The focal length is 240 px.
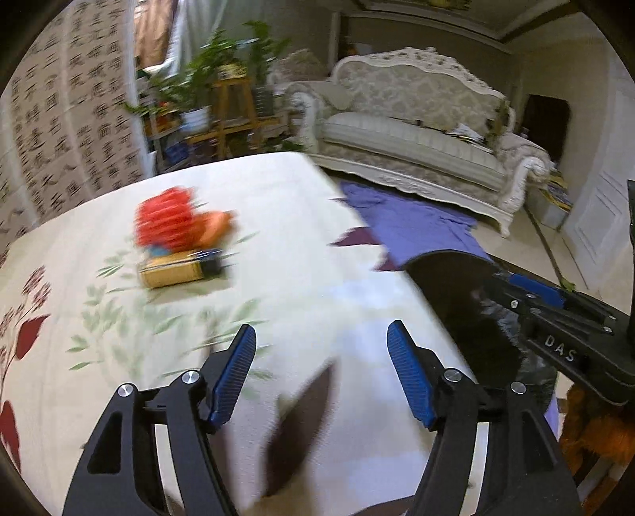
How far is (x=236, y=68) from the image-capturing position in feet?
2.997

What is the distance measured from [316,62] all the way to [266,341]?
4334mm

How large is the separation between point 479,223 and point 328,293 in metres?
1.732

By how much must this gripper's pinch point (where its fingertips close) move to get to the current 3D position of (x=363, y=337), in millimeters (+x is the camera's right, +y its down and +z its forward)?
(28, 11, 22)

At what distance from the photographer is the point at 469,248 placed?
1233 millimetres

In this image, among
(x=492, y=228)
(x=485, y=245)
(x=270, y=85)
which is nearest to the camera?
(x=270, y=85)

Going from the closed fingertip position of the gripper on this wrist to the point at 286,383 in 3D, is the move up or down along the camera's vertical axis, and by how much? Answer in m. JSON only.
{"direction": "down", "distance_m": 0.033}

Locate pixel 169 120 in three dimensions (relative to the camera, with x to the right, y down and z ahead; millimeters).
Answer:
(-908, -880, 1050)

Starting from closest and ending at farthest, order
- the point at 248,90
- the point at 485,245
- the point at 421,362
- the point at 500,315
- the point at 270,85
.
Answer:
the point at 421,362 → the point at 500,315 → the point at 248,90 → the point at 270,85 → the point at 485,245

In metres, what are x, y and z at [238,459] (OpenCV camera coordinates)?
(-0.044, 0.102, 0.093)

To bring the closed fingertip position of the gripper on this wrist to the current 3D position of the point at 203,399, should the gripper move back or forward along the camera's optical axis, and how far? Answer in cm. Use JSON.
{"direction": "back", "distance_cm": 6.4}

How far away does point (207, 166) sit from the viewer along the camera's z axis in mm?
345

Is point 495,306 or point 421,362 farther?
point 495,306

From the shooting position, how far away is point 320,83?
142.5 centimetres

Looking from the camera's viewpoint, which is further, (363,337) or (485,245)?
(485,245)

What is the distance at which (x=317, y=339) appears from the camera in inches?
5.92

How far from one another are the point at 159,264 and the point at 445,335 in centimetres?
22.1

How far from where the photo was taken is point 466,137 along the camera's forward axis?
1295 mm

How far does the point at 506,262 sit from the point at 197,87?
2.051 meters

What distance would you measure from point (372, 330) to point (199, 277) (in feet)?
0.441

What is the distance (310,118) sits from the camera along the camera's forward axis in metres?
1.439

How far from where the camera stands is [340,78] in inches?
68.28

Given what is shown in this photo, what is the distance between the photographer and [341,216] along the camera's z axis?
24.7 centimetres

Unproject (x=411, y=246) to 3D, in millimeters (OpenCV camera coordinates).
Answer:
(470, -105, 1203)

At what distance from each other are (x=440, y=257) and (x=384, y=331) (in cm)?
22.1

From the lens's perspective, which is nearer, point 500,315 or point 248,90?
point 500,315

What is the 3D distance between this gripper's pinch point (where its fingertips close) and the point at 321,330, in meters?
0.026
